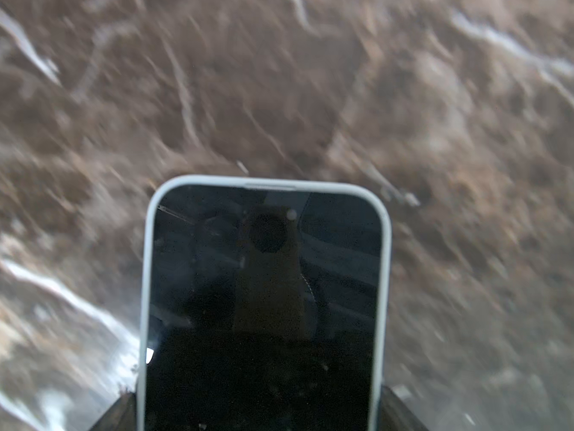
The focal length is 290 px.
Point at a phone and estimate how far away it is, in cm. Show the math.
Location: (269, 255)
Edges: (140, 336), (382, 348)
Span in the image = sqrt((382 - 140)^2 + (348 - 336)^2) = 242 px
Physical span ≈ 7.5 cm
Distance from the camera = focal length * physical span / span in the image = 290 * 7.5 / 242 = 9.0 cm
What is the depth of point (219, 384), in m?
0.088
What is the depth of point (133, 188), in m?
0.097
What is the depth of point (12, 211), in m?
0.096
